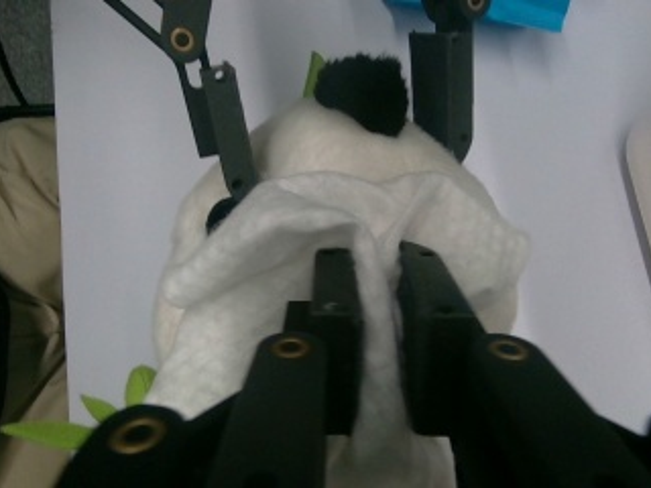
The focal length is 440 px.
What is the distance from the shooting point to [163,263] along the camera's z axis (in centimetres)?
23.4

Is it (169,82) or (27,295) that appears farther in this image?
(27,295)

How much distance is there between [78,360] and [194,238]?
12.5 centimetres

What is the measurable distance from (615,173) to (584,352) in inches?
4.67

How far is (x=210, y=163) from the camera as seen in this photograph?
9.86 inches

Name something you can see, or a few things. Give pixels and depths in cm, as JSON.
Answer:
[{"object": "white wipe", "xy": [275, 245], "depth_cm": 9.5}, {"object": "panda", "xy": [336, 139], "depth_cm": 12.2}]

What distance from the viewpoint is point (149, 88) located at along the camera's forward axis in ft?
0.85

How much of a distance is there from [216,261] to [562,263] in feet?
0.77

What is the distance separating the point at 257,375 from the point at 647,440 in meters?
0.05

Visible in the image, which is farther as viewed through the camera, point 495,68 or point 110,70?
point 495,68

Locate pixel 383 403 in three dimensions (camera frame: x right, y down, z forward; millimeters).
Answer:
(10, 28, 77)

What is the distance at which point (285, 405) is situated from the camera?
5.6 cm

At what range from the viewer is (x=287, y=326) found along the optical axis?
83mm

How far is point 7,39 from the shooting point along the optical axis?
3.131 ft

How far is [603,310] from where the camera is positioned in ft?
0.84

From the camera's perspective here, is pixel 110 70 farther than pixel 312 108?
Yes

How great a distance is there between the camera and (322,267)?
0.09m

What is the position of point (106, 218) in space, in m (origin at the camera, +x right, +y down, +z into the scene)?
(-0.117, -0.014, 0.236)
